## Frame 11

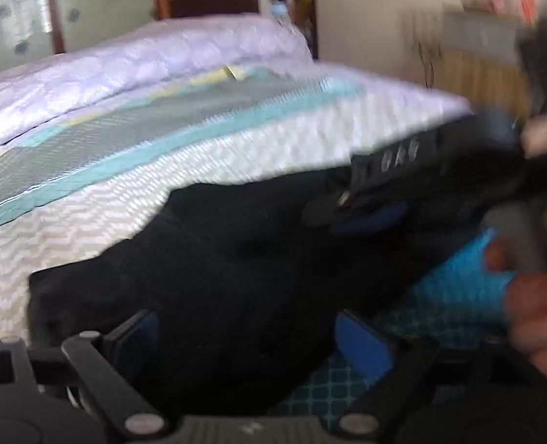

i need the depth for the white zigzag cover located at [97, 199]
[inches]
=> 17.1 in.
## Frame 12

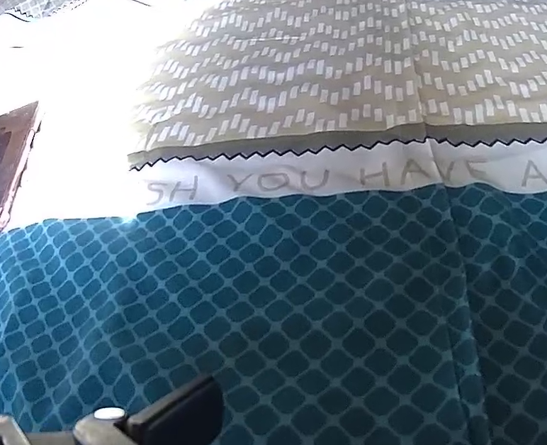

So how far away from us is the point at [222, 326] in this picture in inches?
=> 8.0 in.
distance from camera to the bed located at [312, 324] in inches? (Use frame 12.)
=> 7.7 in.
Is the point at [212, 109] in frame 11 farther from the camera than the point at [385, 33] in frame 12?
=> Yes.
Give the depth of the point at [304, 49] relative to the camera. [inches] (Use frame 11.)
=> 48.0 in.
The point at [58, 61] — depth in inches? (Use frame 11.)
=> 39.3 in.
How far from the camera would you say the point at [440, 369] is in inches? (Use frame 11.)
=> 3.3 in.
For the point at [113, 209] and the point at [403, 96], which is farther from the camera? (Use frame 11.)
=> The point at [403, 96].
